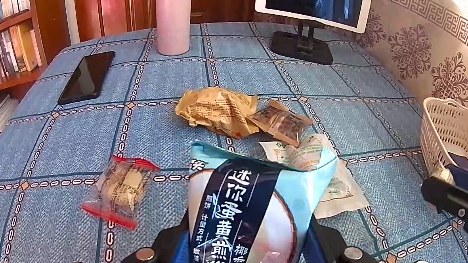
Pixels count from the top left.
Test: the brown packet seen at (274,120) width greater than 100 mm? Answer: no
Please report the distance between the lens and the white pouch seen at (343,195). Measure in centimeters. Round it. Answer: 22 cm
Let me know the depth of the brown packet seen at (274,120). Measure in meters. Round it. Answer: 0.28 m
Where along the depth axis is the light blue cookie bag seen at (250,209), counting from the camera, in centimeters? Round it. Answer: 9 cm
